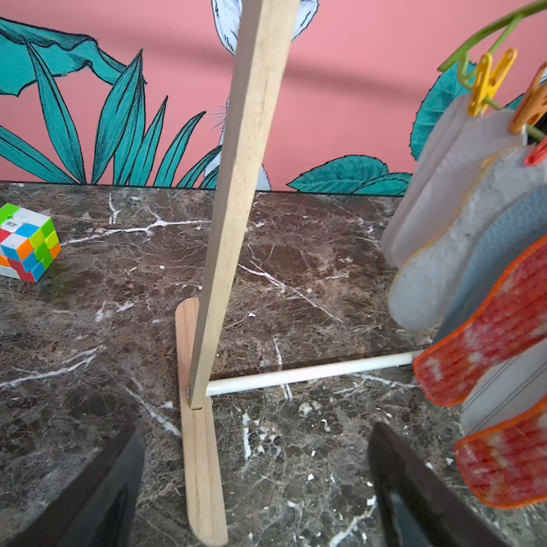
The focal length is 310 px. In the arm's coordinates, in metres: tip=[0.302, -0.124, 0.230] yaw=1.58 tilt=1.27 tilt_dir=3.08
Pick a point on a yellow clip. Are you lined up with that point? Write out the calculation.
Yellow clip: at (489, 80)
Spot straight below the gripper: (193, 535)
Error right in the image ≈ 0.196 m
Error up in the image ≈ 0.257 m
Image right, in the arm's axes = (cos(yaw), sin(yaw)) = (cos(1.58), sin(1.58)) = (-0.009, 1.000)
Image up, in the arm's axes = (-sin(yaw), cos(yaw)) = (-1.000, -0.009)
Move = error right × image right + error up × image up = 0.196 × (-0.009, 1.000) + 0.257 × (-1.000, -0.009) = (-0.259, 0.194) m
Goal = tip + move = (0.302, -0.124) + (-0.259, 0.194) = (0.043, 0.070) m
Distance to move = √((-0.259)² + 0.194²) = 0.324 m
Lined up (within 0.02 m)? 0.324 ≥ 0.02, so no
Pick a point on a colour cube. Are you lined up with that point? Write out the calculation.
Colour cube: at (15, 240)
Spot straight below the gripper: (193, 535)
Error right in the image ≈ -0.221 m
Error up in the image ≈ 0.220 m
Image right, in the arm's axes = (cos(yaw), sin(yaw)) = (cos(1.58), sin(1.58)) = (-0.009, 1.000)
Image up, in the arm's axes = (-sin(yaw), cos(yaw)) = (-1.000, -0.009)
Move = error right × image right + error up × image up = -0.221 × (-0.009, 1.000) + 0.220 × (-1.000, -0.009) = (-0.218, -0.223) m
Goal = tip + move = (0.302, -0.124) + (-0.218, -0.223) = (0.084, -0.347) m
Distance to move = √((-0.218)² + (-0.223)²) = 0.312 m
Lined up (within 0.02 m)? 0.312 ≥ 0.02, so no
